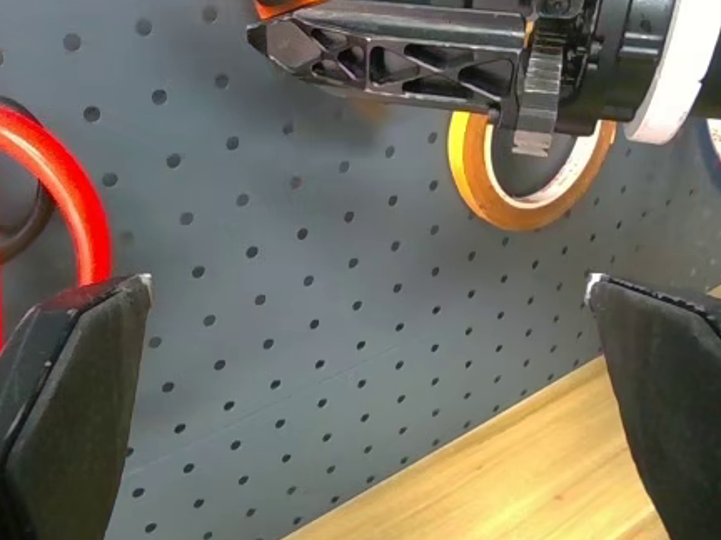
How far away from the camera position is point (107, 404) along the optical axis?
3.31 inches

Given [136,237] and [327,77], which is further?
[136,237]

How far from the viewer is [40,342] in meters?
0.074

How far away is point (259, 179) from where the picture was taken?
26.0cm

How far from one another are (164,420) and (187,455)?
0.084 feet

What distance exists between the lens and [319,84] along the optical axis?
0.178m

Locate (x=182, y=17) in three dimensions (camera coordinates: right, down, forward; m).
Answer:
(-0.060, -0.086, 0.216)

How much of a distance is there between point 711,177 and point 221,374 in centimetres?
35.4

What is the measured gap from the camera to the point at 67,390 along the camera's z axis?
72mm

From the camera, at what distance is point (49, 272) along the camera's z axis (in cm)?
22.7

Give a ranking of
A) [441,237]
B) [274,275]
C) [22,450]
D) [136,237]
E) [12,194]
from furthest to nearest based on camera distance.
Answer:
[441,237] > [274,275] > [136,237] > [12,194] > [22,450]

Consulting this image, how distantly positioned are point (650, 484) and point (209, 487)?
0.857 feet

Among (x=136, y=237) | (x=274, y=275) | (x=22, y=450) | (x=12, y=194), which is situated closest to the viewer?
(x=22, y=450)

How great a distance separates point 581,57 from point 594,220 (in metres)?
0.250

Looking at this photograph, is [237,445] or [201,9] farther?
[237,445]

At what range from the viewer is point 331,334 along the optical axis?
0.318 meters

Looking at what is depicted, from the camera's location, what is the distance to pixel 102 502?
0.081m

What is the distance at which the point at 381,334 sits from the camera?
337 millimetres

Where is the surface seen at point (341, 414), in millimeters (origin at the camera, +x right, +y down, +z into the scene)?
(-10, 75, 346)

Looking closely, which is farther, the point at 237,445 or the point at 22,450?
the point at 237,445

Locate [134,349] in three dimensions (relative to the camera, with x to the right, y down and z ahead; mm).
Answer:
(-34, 12, 98)

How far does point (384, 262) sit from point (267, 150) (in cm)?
8.9

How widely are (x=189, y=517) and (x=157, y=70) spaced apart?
0.699ft
